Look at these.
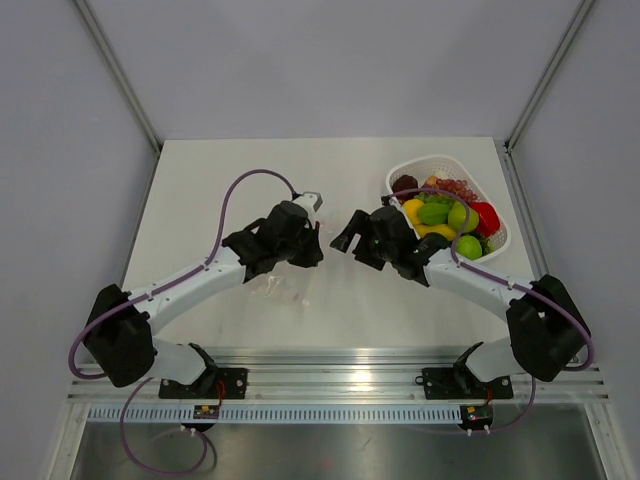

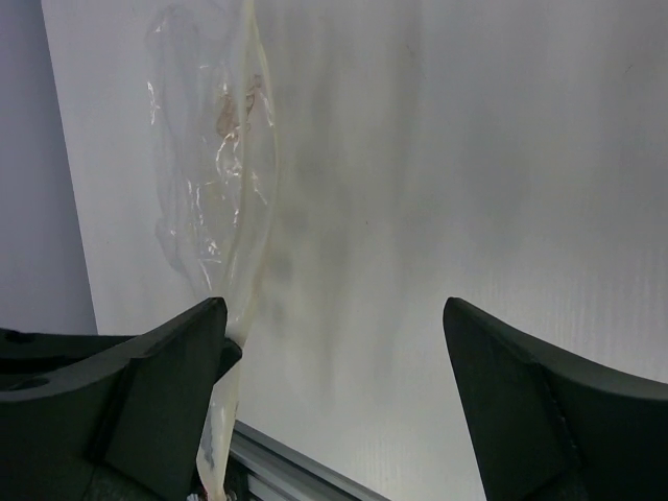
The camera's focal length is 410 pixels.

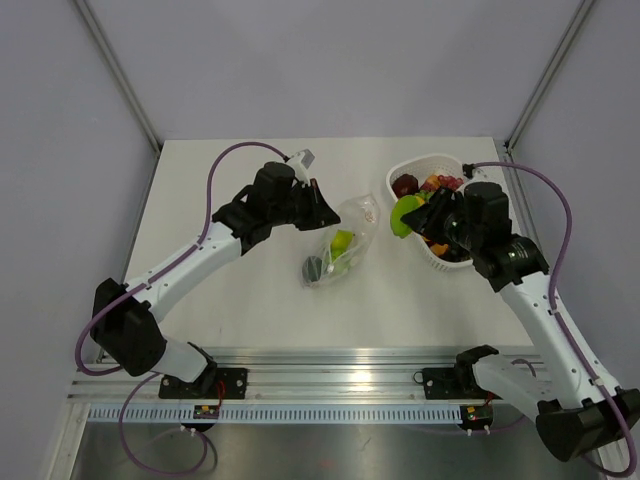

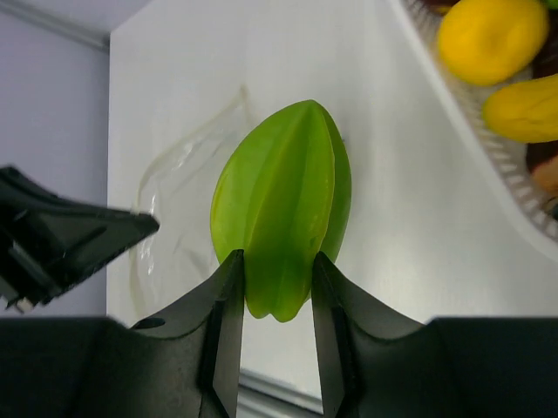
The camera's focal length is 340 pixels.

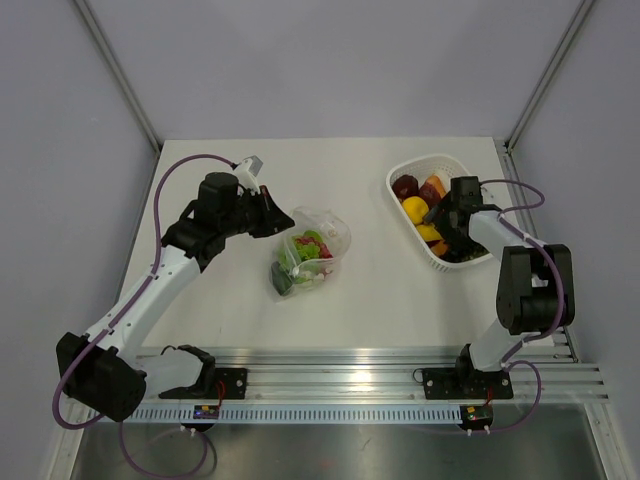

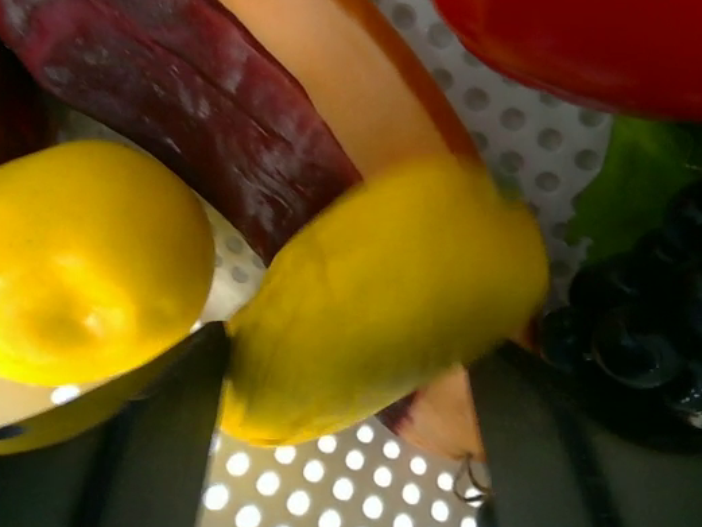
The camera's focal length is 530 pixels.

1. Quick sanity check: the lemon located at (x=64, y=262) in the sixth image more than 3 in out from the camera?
Yes.
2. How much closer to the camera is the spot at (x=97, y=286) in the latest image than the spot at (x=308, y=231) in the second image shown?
7.1 in.
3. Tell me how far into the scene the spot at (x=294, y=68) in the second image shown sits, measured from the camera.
Approx. 11.5 in.
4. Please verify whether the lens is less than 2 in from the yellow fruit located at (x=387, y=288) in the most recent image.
No.
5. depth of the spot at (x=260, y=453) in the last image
Approx. 6.9 in.
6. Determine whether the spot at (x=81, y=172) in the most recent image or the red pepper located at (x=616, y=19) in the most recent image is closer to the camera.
The red pepper located at (x=616, y=19) in the most recent image.
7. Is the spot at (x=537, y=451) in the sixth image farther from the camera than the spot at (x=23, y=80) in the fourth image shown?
No.
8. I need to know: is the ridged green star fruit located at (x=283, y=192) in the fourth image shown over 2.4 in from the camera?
Yes.
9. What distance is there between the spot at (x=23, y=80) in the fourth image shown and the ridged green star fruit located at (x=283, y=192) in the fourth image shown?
Approx. 32.9 in.
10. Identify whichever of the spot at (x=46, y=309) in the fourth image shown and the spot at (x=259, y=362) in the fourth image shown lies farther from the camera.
The spot at (x=46, y=309) in the fourth image shown.
